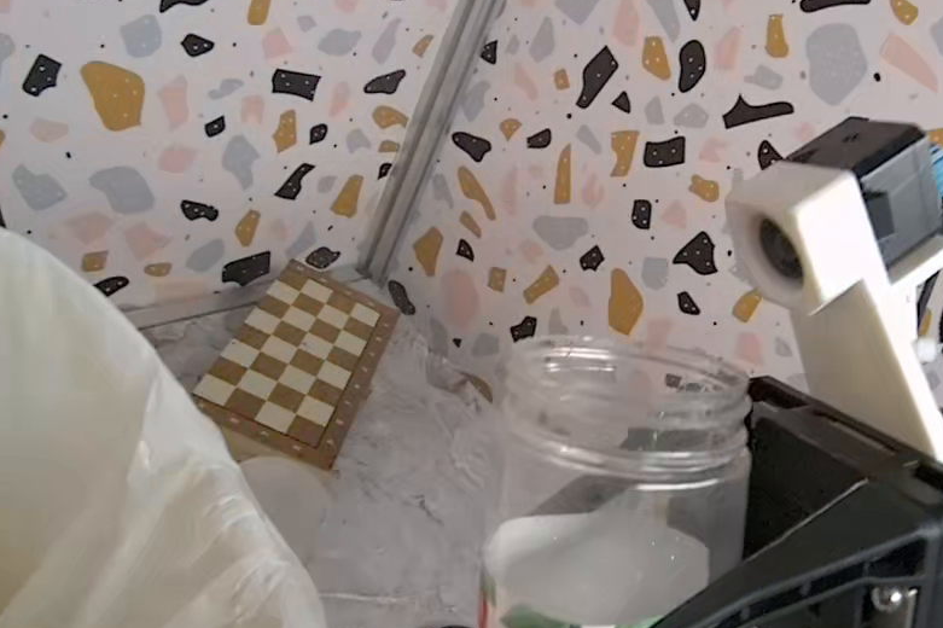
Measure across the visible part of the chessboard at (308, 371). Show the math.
Actual span ≈ 12.3 cm
Edges: (233, 334), (365, 399)
Span in the image = √((365 − 233)² + (399 − 334)²) = 147 px
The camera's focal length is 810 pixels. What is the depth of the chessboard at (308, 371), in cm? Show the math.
Distance = focal length × actual span ÷ span in the image = 810 × 12.3 ÷ 147 = 67.8 cm
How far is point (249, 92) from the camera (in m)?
0.687
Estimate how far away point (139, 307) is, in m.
0.724
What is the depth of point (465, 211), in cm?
87.7
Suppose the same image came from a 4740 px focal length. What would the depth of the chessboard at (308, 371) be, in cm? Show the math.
Distance = focal length × actual span ÷ span in the image = 4740 × 12.3 ÷ 147 = 396.6 cm
